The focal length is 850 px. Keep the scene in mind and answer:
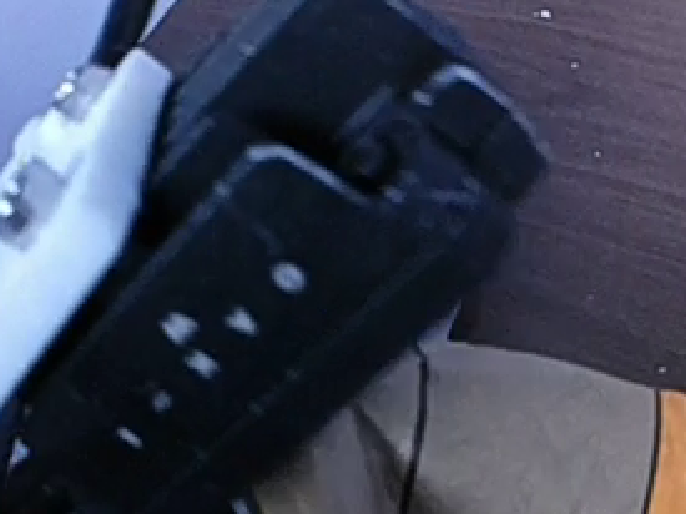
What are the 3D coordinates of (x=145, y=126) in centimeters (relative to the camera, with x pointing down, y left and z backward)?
(-1.0, 1.4, -6.0)

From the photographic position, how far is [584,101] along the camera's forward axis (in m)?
0.483

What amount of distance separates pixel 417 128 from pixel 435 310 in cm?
1.3

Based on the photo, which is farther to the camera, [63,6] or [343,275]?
[63,6]

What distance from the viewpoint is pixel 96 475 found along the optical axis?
0.067 meters

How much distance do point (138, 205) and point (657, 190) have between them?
1.361 feet

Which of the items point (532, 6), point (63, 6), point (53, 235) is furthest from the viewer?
point (63, 6)

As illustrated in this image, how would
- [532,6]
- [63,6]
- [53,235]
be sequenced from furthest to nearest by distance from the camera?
[63,6]
[532,6]
[53,235]

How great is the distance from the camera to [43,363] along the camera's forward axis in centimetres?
6.3

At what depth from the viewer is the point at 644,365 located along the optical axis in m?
0.383

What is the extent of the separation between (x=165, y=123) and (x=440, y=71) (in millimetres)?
20

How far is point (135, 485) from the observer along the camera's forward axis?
6.8cm

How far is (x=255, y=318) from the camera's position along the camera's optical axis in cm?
6.1

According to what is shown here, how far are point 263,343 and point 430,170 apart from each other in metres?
0.017

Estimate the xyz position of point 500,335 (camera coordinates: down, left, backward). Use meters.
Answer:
(0.039, -0.080, -0.424)

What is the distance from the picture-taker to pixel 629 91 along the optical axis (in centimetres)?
47.3

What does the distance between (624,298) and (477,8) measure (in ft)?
0.838

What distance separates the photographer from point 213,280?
0.194 ft

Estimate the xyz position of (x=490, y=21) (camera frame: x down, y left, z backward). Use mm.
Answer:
(-161, -98, -555)

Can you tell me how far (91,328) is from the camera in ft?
0.200
